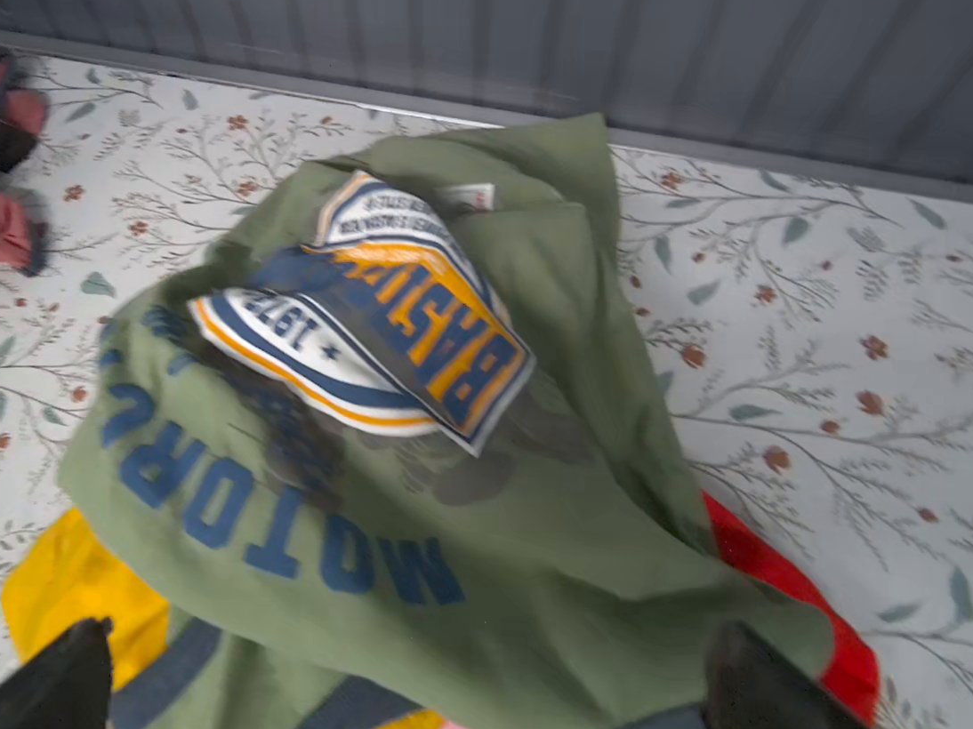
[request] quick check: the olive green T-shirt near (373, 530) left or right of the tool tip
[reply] Left
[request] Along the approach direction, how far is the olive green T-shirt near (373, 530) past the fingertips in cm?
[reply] Approx. 9.7cm
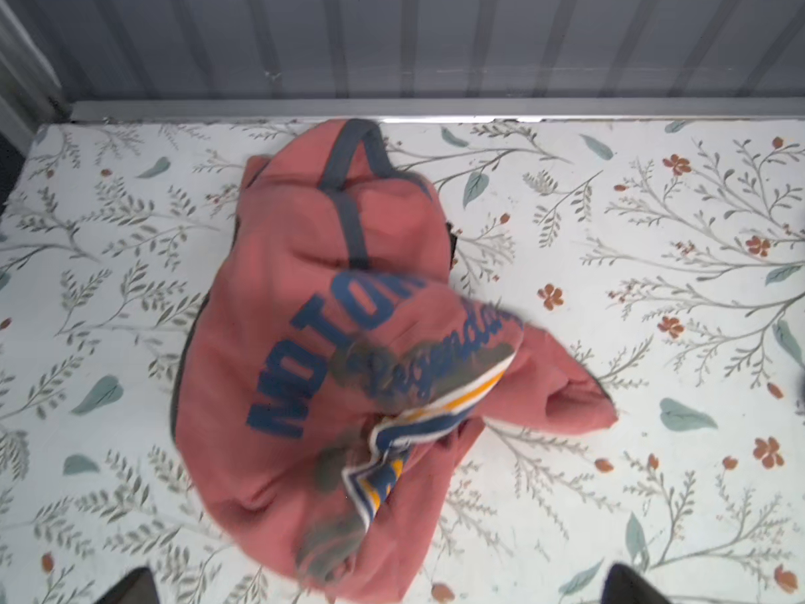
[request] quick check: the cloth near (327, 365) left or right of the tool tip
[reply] Left
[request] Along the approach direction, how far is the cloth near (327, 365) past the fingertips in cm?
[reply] Approx. 11.4cm
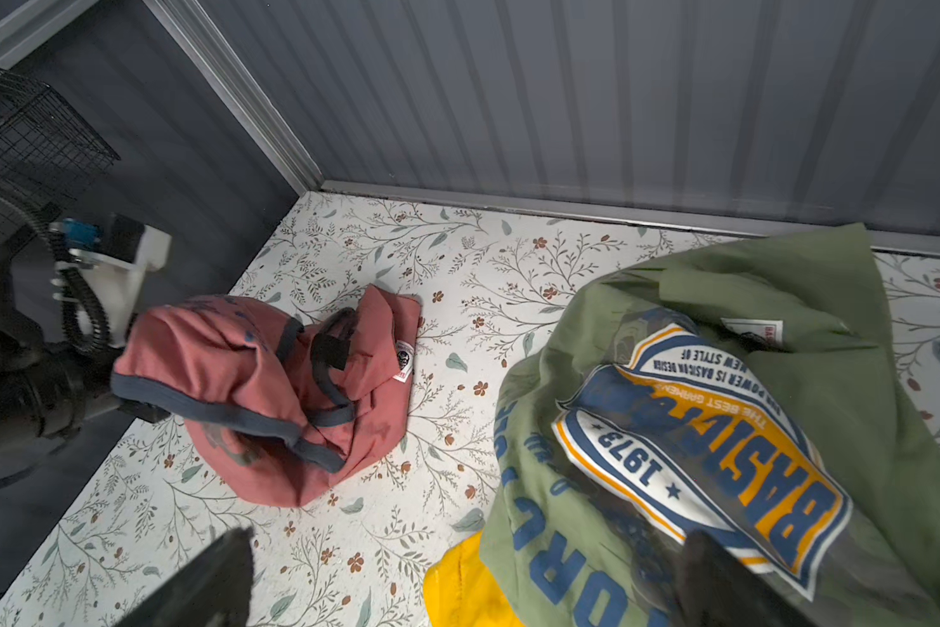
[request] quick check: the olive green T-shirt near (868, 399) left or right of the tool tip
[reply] Right
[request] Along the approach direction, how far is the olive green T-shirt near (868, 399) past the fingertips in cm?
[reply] Approx. 13.4cm
